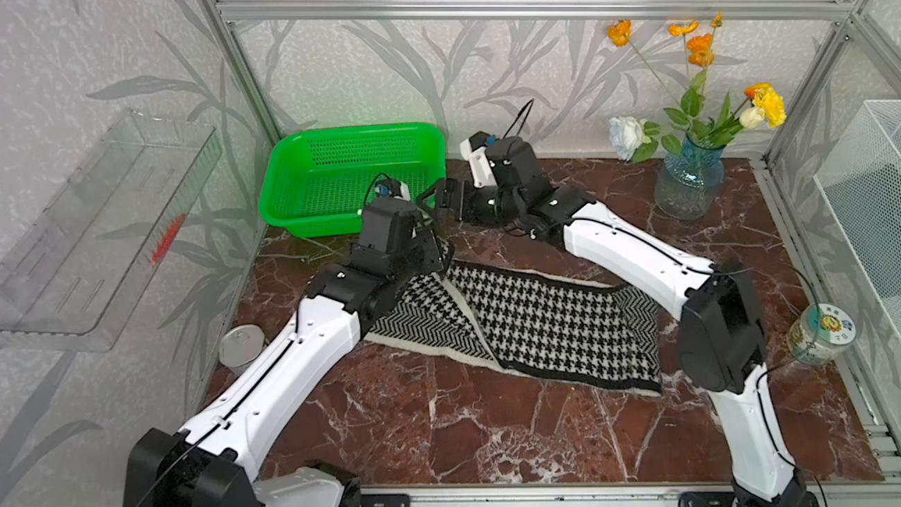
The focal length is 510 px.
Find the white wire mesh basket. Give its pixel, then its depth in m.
(880, 180), 0.944 m
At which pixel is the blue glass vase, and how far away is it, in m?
(688, 181), 1.035 m
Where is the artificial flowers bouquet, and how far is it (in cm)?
(696, 115), 94.1 cm
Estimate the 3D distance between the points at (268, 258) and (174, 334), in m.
0.225
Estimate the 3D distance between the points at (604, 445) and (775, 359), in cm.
35.5
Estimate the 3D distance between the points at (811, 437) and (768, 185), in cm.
58.4
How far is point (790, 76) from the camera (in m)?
1.110
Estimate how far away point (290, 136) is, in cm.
116.6
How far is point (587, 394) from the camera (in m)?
0.879
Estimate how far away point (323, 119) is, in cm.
119.5
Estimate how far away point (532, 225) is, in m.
0.670
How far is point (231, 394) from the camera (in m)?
0.453
